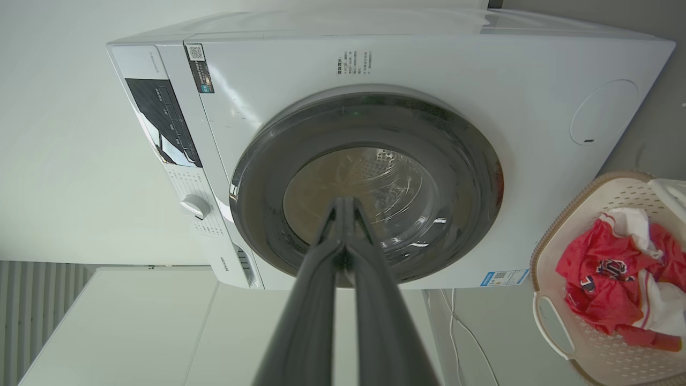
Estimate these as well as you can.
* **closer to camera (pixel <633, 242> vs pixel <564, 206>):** pixel <633, 242>
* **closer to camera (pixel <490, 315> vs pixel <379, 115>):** pixel <379, 115>
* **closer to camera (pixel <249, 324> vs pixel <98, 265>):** pixel <249, 324>
